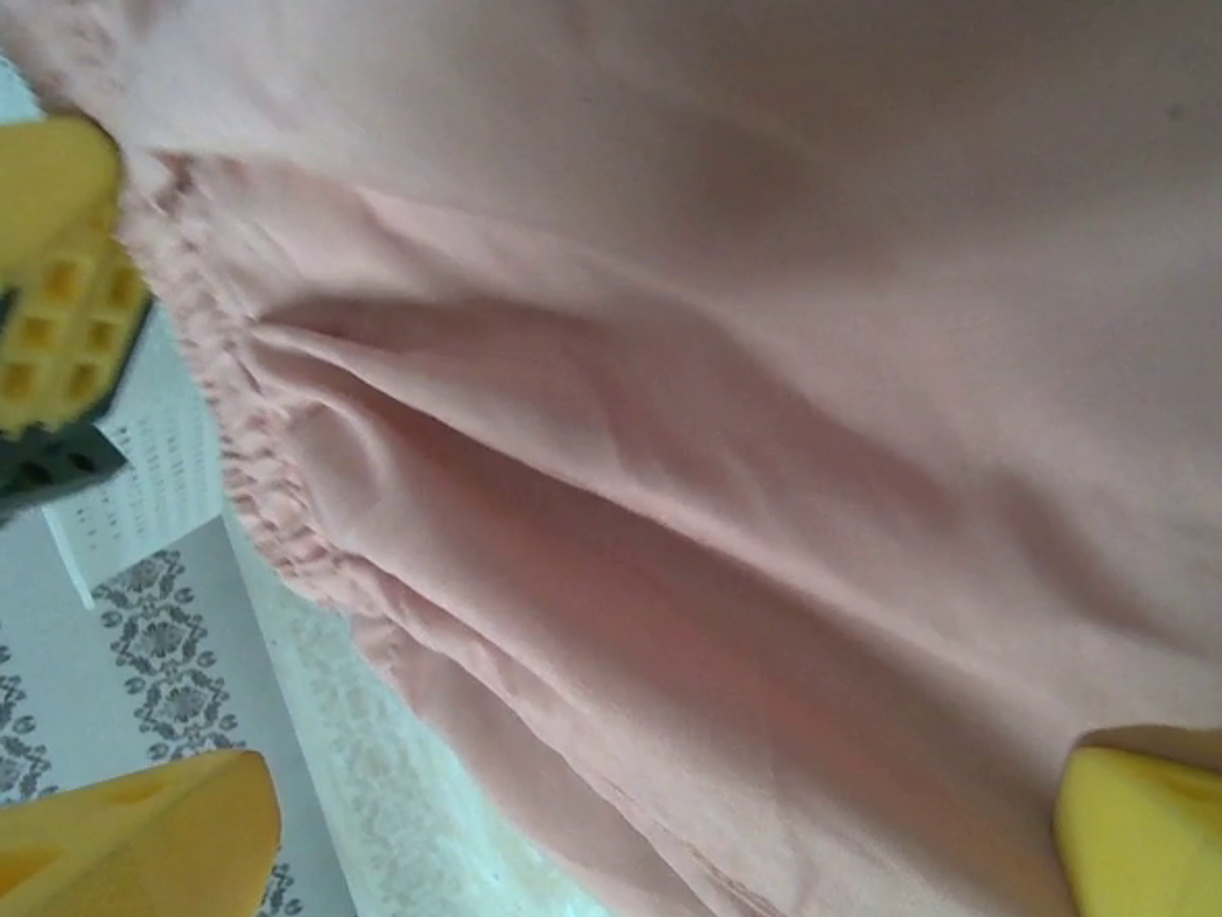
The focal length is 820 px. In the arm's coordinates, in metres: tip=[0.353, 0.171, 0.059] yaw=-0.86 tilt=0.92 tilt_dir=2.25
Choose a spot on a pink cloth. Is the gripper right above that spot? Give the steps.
Pink cloth: at (685, 434)
Going straight down, the gripper lands at: (841, 691)
Offset right in the image ≈ -0.031 m
Offset up in the image ≈ 0.029 m
Image right, in the arm's axes = (cos(yaw), sin(yaw)) = (cos(-0.86), sin(-0.86)) = (0.652, -0.758)
Image up, in the arm's axes = (-sin(yaw), cos(yaw)) = (0.758, 0.652)
Move = offset right × image right + offset up × image up = -0.031 × (0.652, -0.758) + 0.029 × (0.758, 0.652) = (0.002, 0.042) m
Goal = tip + move = (0.353, 0.171) + (0.002, 0.042) = (0.355, 0.213) m
Length of the move = √(0.002² + 0.042²) = 0.042 m
Lined up (within 0.02 m)? 0.042 ≥ 0.02, so no
